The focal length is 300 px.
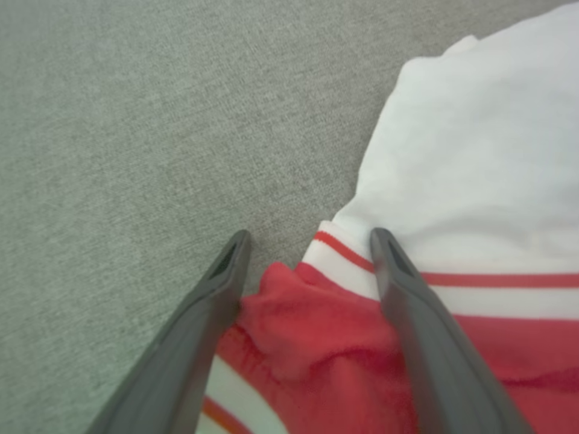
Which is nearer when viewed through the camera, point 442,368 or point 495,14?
point 442,368

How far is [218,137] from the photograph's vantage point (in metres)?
0.12

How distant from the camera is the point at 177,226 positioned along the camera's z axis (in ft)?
0.36

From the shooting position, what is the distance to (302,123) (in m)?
0.12

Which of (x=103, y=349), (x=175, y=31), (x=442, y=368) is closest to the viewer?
(x=442, y=368)

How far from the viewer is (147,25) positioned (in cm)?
14.8

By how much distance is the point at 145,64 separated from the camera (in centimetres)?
13.8

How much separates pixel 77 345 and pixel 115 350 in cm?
1.4

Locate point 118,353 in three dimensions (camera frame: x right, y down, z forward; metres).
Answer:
(-0.058, 0.046, 0.099)

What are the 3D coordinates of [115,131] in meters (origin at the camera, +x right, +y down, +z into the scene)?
(-0.073, -0.036, 0.127)

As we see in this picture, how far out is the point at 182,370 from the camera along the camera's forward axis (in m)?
0.06

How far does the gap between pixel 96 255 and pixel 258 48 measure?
11.0 centimetres

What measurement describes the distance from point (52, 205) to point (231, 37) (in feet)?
0.35

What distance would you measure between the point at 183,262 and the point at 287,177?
0.05 metres

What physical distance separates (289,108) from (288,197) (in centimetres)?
3.9

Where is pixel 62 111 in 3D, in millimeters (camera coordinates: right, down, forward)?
(-100, -47, 133)

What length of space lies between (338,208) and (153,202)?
0.231 ft

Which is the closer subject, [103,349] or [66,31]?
[103,349]

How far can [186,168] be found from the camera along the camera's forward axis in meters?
0.12

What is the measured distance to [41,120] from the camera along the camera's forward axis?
5.24 inches

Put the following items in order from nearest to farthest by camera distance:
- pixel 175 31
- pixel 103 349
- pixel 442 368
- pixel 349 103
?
pixel 442 368, pixel 103 349, pixel 349 103, pixel 175 31

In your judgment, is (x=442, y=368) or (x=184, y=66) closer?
(x=442, y=368)

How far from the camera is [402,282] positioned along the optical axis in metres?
0.08
